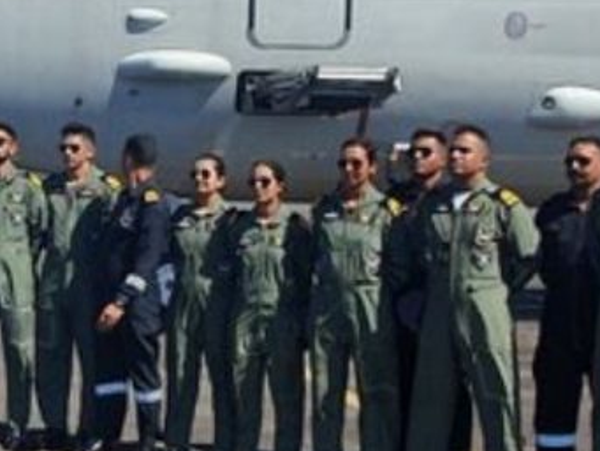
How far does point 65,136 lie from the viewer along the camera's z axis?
342 inches

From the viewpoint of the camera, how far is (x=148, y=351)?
8250 millimetres

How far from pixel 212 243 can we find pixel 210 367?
0.70m

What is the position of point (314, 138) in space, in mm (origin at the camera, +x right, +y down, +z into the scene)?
(116, -772, 13017)

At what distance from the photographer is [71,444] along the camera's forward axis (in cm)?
853

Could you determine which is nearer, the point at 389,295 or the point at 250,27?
the point at 389,295

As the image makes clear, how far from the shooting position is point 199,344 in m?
8.12

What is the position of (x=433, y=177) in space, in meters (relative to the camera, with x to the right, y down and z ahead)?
(0.68, -0.25, 7.66)

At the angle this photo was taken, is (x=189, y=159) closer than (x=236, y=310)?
No

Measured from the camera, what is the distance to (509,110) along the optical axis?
44.0 feet

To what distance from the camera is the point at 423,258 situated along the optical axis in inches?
299

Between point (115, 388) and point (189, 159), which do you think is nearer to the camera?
point (115, 388)

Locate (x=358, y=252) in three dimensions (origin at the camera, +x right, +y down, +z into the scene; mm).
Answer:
(294, 142, 7697)

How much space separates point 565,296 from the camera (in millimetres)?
7396

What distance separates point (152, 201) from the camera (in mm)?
8100

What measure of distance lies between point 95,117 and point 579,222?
20.1ft

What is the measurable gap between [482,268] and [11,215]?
280 cm

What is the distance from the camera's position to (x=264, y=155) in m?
13.1

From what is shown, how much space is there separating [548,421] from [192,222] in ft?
7.14

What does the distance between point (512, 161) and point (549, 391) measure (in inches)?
255

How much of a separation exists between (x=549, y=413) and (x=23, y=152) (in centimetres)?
662
